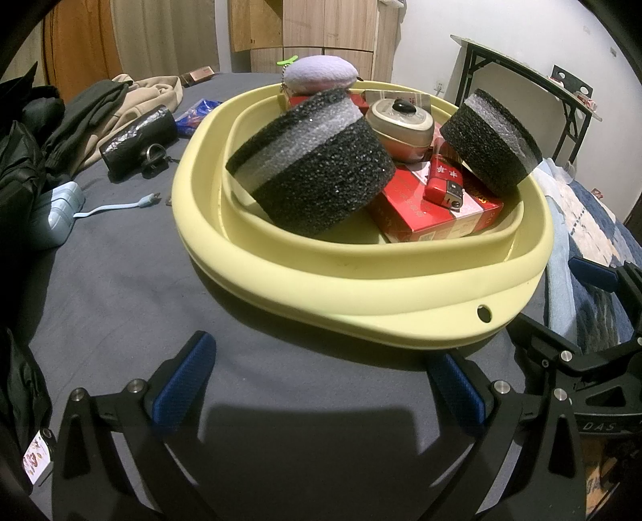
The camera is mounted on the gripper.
(1) Q: distance between pixel (207,227) and pixel (224,358) (mm)? Roughly is fine. Reply in plain English.
Solution: Looks like 57mm.
(2) Which of pixel (207,227) and pixel (298,339) is the camera farther from? Reply in plain English.
Solution: Pixel (298,339) is further.
(3) For this image, determine the depth of pixel (385,336). Use mm. Roughly is fine. Reply in plain English.
Solution: Looks like 72mm.
